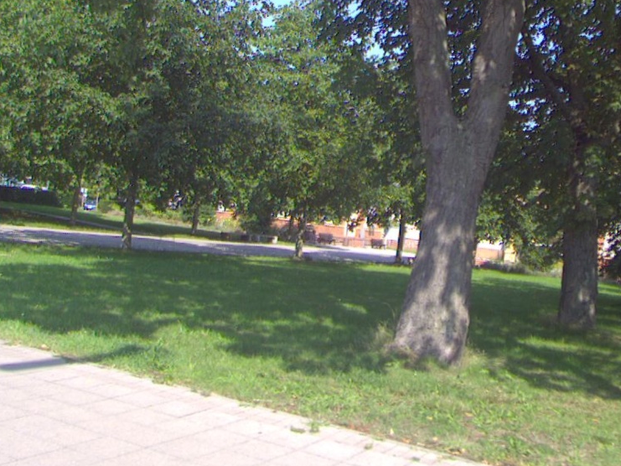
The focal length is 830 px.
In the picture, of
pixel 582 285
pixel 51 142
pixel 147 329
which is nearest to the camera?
pixel 147 329

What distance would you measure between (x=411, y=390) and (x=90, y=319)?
3897 mm

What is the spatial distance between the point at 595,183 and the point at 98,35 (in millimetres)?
12400

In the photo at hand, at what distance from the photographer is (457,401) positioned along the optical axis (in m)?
6.64

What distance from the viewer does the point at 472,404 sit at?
259 inches

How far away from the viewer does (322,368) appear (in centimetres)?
745

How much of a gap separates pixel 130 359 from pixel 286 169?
20008mm

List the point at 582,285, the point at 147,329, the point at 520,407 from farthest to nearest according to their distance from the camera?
the point at 582,285
the point at 147,329
the point at 520,407

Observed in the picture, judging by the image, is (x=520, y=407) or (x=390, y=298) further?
(x=390, y=298)

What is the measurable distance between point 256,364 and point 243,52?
15667 mm

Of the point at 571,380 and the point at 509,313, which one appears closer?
the point at 571,380

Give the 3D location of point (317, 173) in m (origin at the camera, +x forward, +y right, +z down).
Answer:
(26.87, 0.23, -1.83)

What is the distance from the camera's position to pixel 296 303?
12.9m

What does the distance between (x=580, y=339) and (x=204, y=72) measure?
12332mm

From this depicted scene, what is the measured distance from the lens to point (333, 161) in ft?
90.8

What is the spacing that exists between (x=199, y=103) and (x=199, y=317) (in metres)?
10.9

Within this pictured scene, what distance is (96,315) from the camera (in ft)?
30.5

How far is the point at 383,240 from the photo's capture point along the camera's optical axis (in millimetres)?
69270

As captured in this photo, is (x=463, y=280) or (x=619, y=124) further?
(x=619, y=124)

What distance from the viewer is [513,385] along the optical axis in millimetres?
7410

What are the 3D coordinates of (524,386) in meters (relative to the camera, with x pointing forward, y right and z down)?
(7.35, 1.92, 1.33)

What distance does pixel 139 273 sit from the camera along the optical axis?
15.1m

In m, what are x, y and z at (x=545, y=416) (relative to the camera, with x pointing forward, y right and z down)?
(6.31, 1.83, 1.37)
